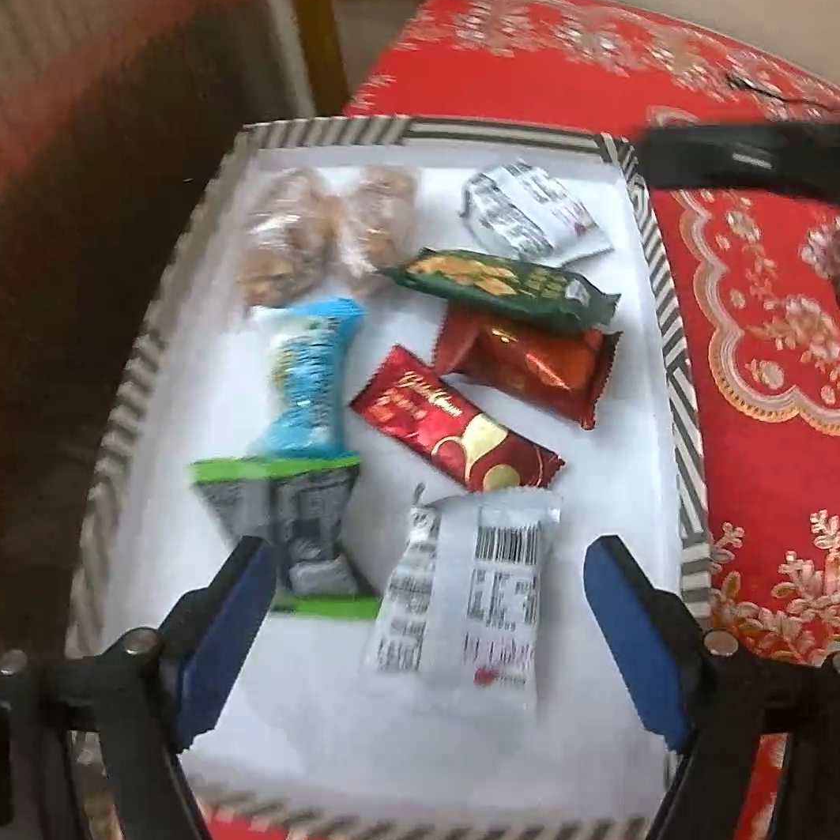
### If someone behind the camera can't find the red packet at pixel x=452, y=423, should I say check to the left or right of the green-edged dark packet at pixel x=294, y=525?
right

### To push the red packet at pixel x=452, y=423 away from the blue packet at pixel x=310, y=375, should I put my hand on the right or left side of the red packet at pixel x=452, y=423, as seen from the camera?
left

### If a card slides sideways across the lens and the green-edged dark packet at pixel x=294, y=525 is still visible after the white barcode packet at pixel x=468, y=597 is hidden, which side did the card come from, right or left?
right

